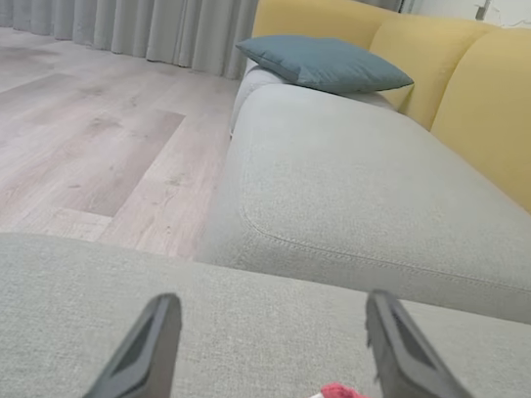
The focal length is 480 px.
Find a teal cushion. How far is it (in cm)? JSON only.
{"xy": [315, 62], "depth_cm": 155.5}
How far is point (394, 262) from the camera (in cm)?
58.4
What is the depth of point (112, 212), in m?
1.242
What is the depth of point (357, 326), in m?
0.369
